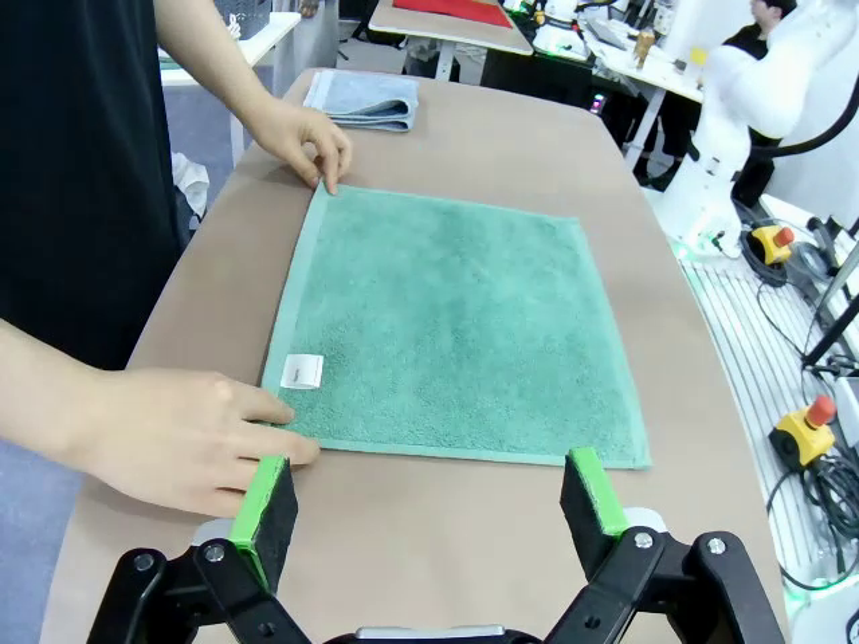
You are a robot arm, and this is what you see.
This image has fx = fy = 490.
### Which has more distance from the camera: the small towel at pixel (377, 101) or the green towel at pixel (458, 318)?
the small towel

### need width of the green towel at pixel (458, 318)
about 13.5 inches

### How far does the camera sit from the dark basket?
about 36.3 inches

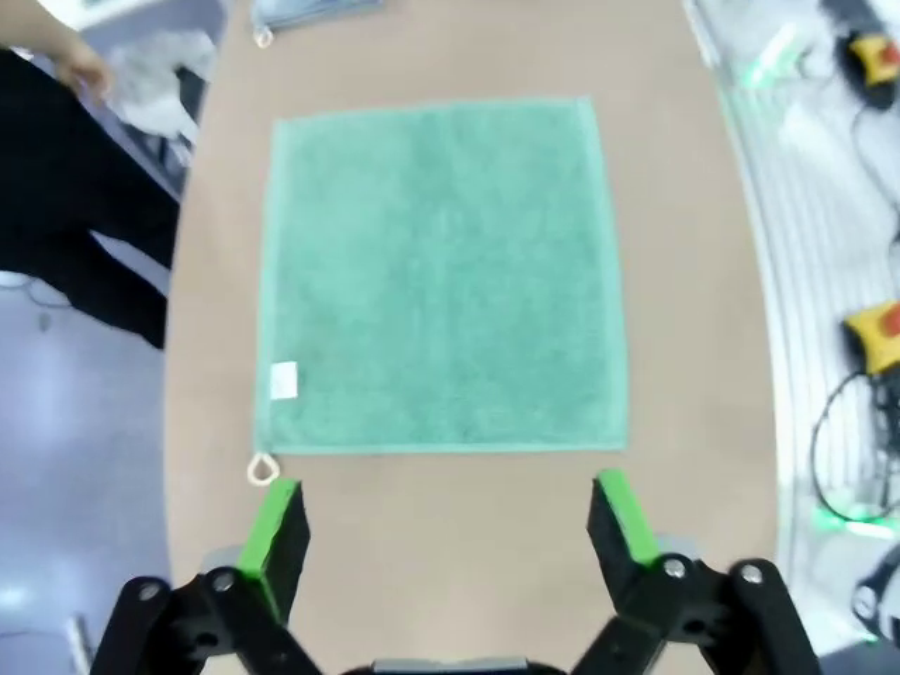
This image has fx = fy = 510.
### How far does the camera sit from the white label?
about 18.0 inches

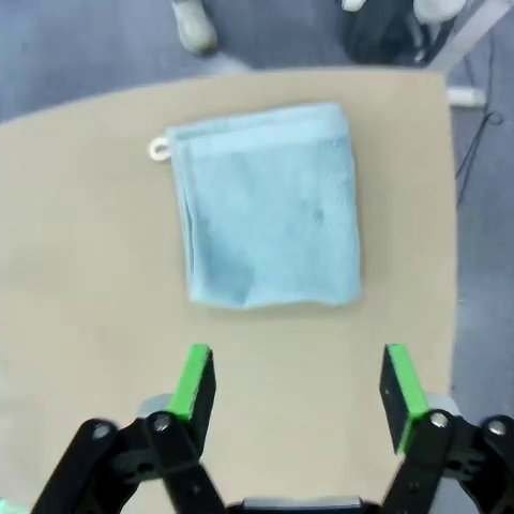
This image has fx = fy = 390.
### How far does the camera sit from the blue towel?
about 13.7 inches

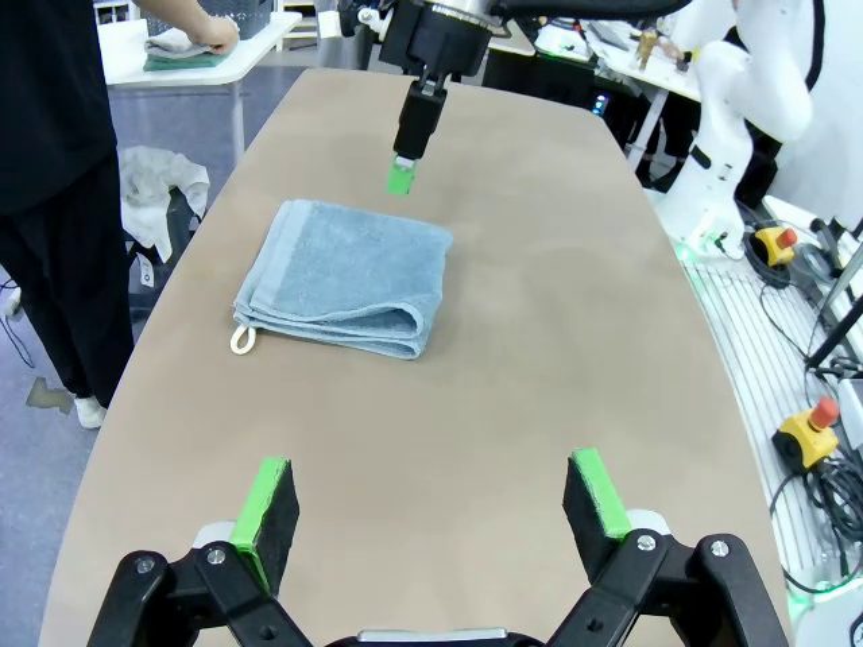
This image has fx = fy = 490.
### How far does the camera sit from the small towel at pixel (345, 276)?
about 18.8 inches

